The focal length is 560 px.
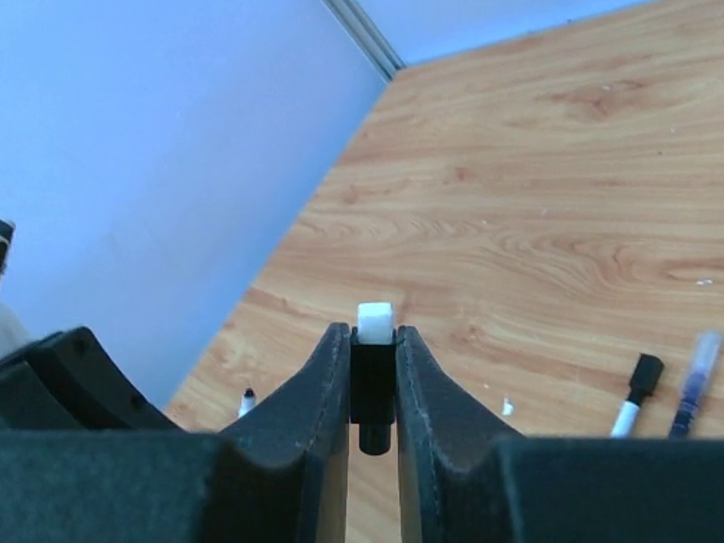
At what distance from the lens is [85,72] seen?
0.701 metres

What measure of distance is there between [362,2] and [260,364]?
0.595 m

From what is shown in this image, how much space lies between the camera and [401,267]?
23.36 inches

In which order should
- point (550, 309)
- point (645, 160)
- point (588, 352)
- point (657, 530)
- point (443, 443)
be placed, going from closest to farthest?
1. point (657, 530)
2. point (443, 443)
3. point (588, 352)
4. point (550, 309)
5. point (645, 160)

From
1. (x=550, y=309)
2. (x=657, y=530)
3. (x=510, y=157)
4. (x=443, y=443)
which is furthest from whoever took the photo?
(x=510, y=157)

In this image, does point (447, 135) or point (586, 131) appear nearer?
point (586, 131)

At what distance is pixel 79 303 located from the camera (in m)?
0.731

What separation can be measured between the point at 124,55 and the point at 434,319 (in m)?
0.539

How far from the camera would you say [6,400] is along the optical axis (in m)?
0.194

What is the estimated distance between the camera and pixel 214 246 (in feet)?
2.721

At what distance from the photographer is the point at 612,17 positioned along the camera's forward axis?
62.1 cm

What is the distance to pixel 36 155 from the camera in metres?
0.682

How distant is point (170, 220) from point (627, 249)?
59.8cm

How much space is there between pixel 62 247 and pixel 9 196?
8.3 centimetres

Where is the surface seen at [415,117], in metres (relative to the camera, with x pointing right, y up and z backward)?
(0.076, 0.218, -0.785)

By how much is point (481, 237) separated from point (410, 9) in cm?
47.4

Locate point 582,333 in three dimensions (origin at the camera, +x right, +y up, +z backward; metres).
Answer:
(0.161, -0.046, -0.403)

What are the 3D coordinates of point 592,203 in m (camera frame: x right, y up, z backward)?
(0.199, 0.059, -0.473)

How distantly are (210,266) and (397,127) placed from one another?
34.0cm

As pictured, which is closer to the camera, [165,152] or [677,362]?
[677,362]

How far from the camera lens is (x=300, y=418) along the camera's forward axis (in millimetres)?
86

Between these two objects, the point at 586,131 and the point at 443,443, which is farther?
the point at 586,131

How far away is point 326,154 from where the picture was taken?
92.5 cm
